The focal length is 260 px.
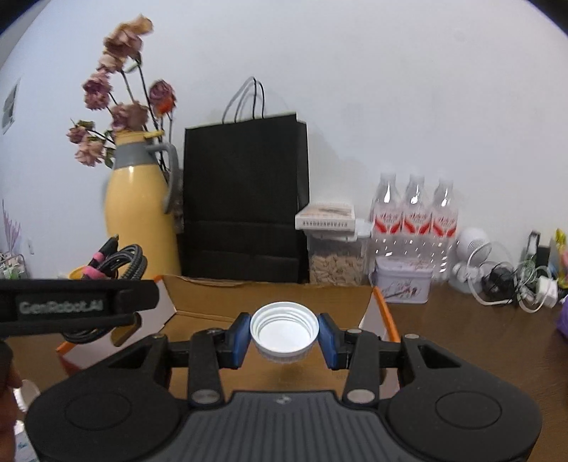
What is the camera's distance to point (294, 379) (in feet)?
0.903

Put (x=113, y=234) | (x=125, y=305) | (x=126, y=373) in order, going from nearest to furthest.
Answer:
(x=126, y=373), (x=125, y=305), (x=113, y=234)

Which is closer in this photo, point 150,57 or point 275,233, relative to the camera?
point 275,233

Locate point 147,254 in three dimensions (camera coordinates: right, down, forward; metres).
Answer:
(-0.242, -0.002, 0.423)

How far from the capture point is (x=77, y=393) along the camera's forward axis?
44 mm

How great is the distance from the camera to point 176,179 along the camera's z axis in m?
0.413

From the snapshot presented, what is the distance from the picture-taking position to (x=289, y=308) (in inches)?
5.34

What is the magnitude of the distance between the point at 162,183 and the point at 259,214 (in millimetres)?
192

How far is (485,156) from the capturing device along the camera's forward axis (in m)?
0.428

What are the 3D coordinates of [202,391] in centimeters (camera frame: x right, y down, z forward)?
(-2.1, 3.4, 5.8)

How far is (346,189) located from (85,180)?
89.2cm

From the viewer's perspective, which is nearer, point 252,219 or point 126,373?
point 126,373

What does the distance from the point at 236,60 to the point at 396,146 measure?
1.400 feet

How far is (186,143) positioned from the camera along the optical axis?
0.496 metres

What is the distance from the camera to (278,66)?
0.488m

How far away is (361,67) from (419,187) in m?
0.289

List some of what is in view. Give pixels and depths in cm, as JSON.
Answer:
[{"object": "white bottle cap", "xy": [284, 328], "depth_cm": 12.9}]

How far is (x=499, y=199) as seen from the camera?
0.444 metres
